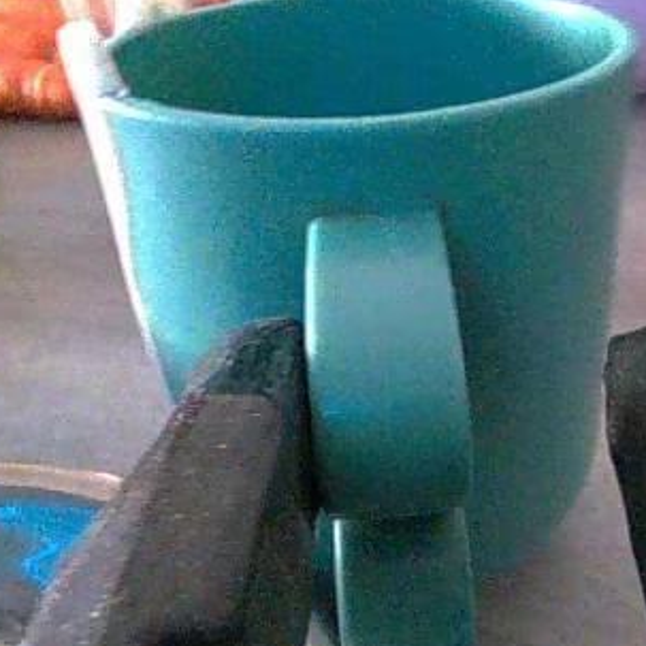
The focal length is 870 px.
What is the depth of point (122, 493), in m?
0.066
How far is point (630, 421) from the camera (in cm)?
9.1
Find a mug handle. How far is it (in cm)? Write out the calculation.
Position in the image: (384, 431)
Edges: (319, 457), (471, 440)
Size in the image = sqrt((471 - 319)^2 + (457 - 440)^2) = 153 px
Real size: about 1.6 cm
Distance = focal length * real size / size in the image = 870 * 1.6 / 153 = 9.1 cm
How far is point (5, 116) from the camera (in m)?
0.430
